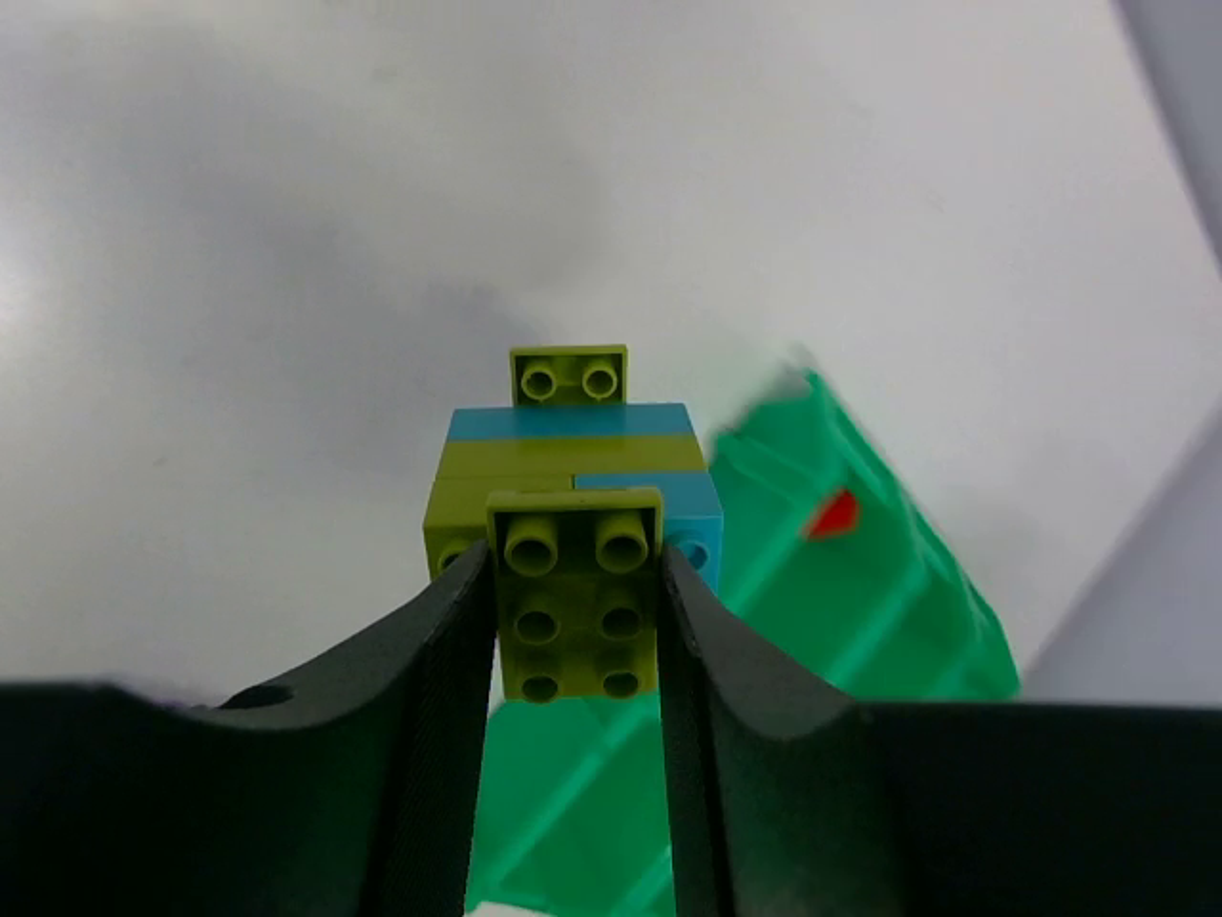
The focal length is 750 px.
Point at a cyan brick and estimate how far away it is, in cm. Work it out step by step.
Pixel: (472, 425)
Edges: (451, 424), (687, 419)
Size in the image = sqrt((687 - 451)^2 + (424 - 419)^2) = 236 px
True size ≈ 6.0 cm
Depth = focal length * true size / size in the image = 750 * 6.0 / 236 = 19.1 cm
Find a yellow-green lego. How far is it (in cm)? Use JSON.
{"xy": [579, 553], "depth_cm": 14.1}
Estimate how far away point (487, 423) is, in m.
0.188
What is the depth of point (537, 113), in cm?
28.6
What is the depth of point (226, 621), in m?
0.318
